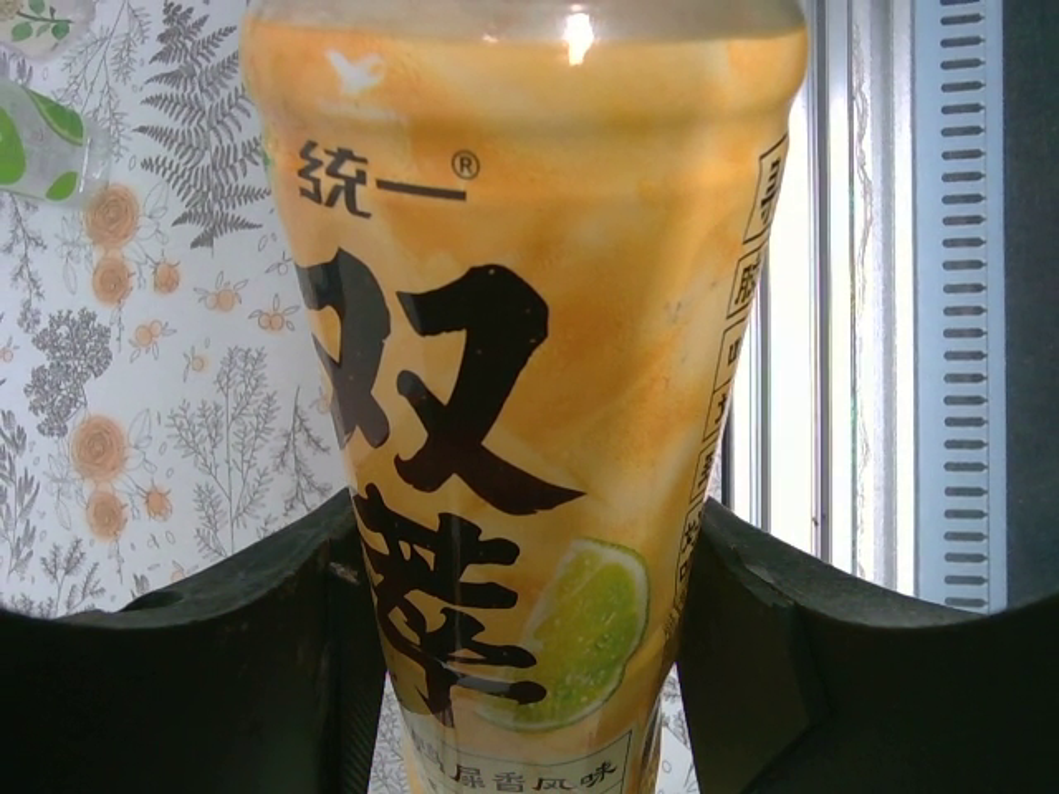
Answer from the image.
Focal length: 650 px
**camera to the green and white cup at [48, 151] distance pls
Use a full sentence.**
The camera sees the green and white cup at [48, 151] at a depth of 362 millimetres.

